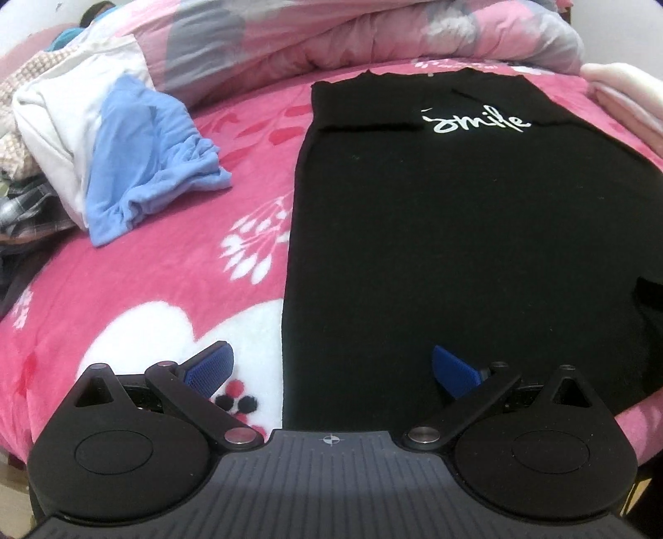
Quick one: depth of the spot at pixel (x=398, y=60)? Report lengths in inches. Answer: approximately 21.2 inches
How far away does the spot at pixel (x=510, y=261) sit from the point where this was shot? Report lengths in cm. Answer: approximately 17.0 centimetres
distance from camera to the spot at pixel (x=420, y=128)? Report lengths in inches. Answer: approximately 12.5 inches
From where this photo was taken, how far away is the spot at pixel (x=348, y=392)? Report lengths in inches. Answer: approximately 5.3 inches
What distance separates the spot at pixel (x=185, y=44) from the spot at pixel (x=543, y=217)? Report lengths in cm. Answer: approximately 57.1 centimetres
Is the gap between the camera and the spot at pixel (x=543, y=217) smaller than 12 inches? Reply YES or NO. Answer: YES
